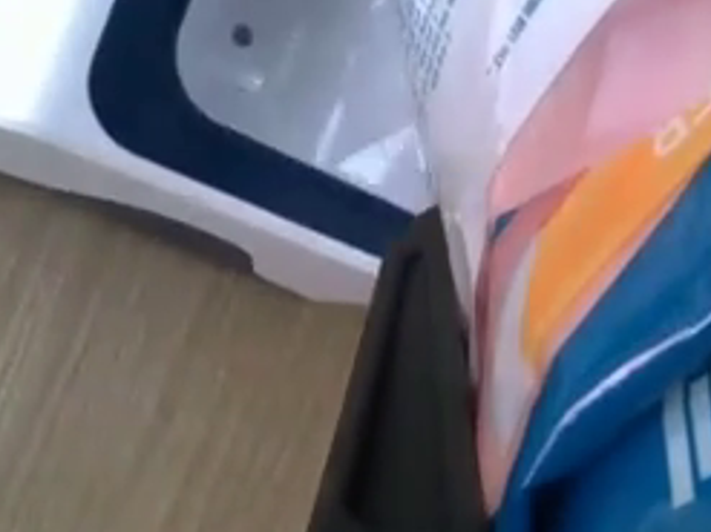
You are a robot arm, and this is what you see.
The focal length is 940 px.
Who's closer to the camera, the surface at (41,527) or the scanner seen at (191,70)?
the scanner seen at (191,70)

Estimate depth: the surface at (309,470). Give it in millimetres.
235 millimetres

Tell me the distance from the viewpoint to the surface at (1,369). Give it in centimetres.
18.7 centimetres

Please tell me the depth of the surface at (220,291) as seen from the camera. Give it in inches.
8.5 inches

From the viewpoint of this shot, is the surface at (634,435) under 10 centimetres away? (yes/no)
yes

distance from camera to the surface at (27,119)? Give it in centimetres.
14.1 centimetres

